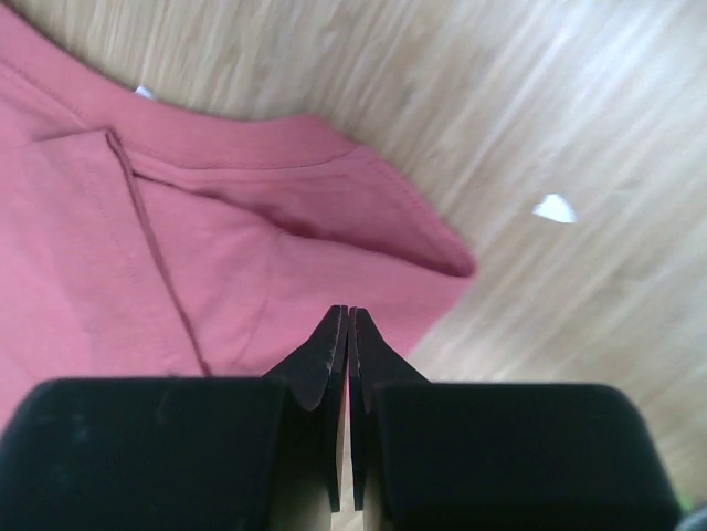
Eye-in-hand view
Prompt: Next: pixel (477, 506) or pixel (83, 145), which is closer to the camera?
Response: pixel (477, 506)

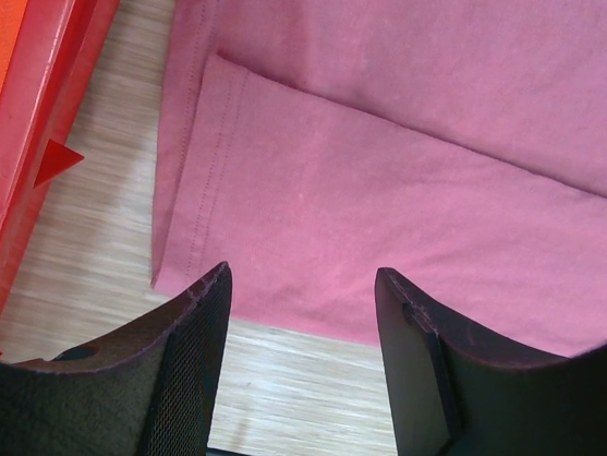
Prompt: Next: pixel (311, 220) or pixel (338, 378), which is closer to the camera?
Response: pixel (311, 220)

